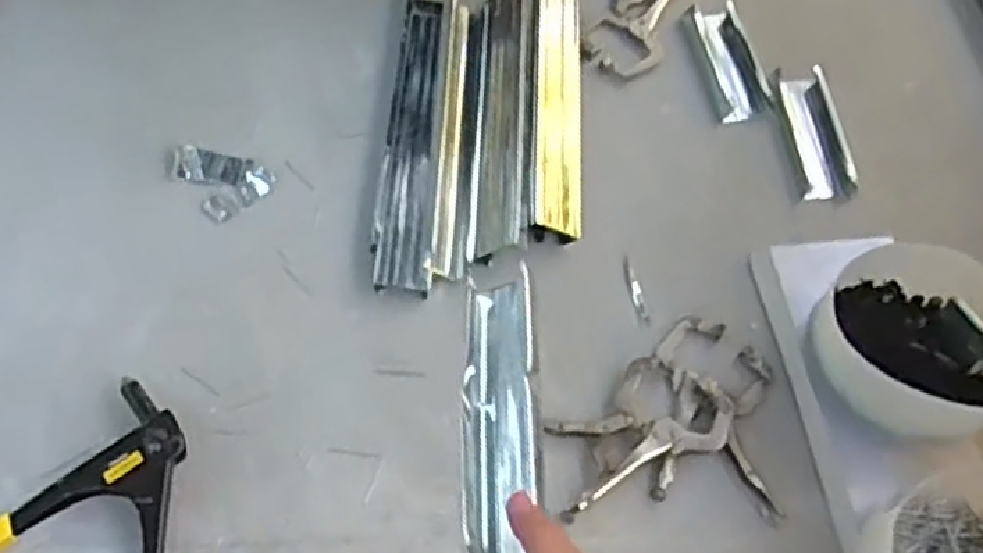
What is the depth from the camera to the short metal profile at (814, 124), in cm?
91.6
